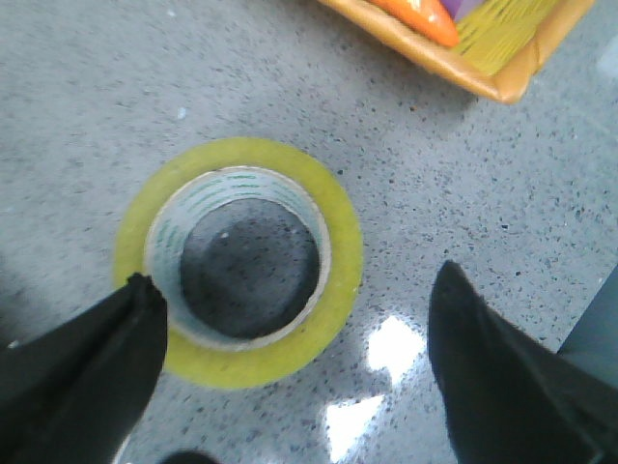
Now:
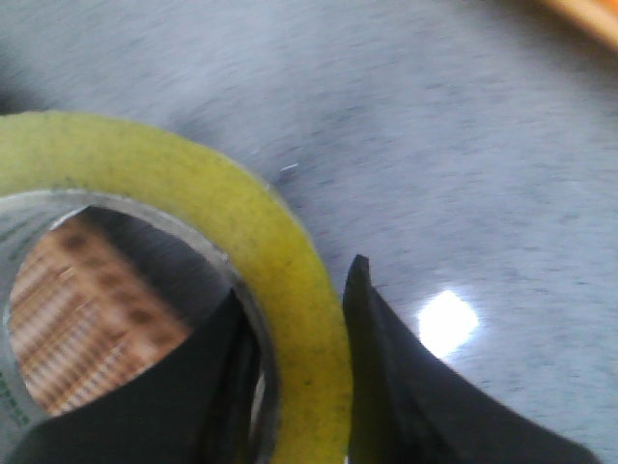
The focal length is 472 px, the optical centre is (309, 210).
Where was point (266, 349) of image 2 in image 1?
moved
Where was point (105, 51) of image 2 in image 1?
out of view
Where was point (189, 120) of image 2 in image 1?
out of view
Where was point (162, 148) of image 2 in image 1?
moved
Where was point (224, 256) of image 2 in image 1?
moved
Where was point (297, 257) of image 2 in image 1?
moved
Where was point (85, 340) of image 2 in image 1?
out of view
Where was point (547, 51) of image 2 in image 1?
[298, 28]
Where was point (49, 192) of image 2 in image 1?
moved
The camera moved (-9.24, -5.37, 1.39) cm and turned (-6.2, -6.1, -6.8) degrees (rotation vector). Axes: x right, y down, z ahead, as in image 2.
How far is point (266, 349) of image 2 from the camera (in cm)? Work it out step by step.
Match in image 1: it moved, so can't triangulate
Depth ≈ 9.6 cm
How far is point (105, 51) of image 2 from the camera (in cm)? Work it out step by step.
Match in image 1: out of view, so can't triangulate
Depth ≈ 28.5 cm
